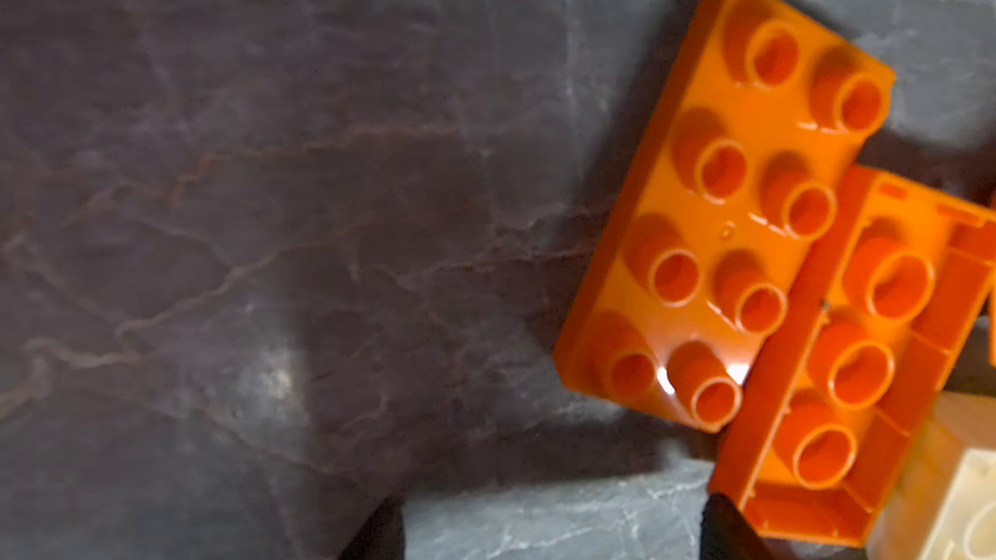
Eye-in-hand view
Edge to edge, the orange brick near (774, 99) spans 3.2 cm.
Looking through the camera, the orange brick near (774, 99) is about 7.9 cm away.
